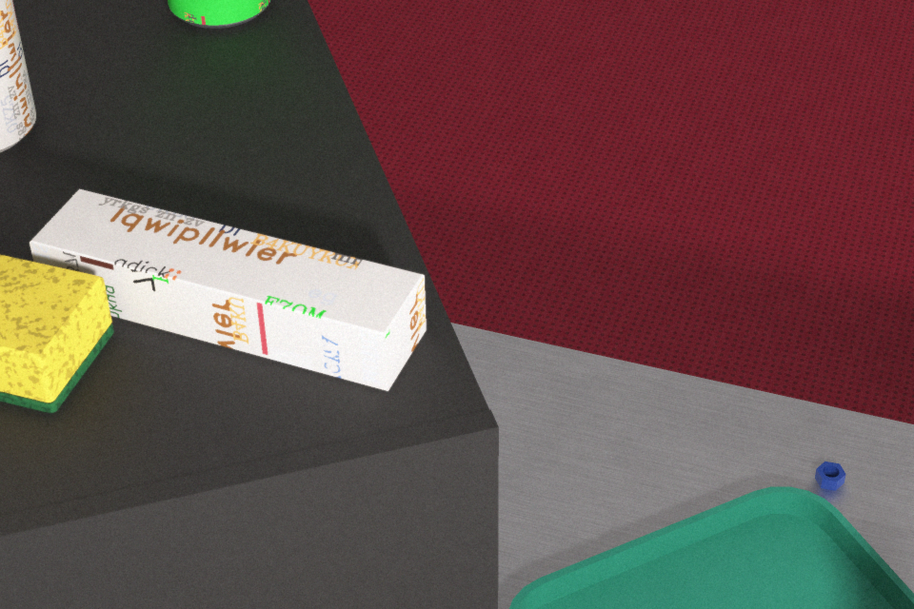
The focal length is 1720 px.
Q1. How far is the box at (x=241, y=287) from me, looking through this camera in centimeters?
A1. The camera is 83.4 centimeters from the box at (x=241, y=287).

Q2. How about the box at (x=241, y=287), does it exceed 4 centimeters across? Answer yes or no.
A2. Yes

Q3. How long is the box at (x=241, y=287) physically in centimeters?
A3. Estimated 20.2 centimeters.

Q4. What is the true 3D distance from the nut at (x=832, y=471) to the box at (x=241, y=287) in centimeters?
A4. Around 62.5 centimeters, point to point.

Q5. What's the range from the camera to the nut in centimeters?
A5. It's 130.4 centimeters away.

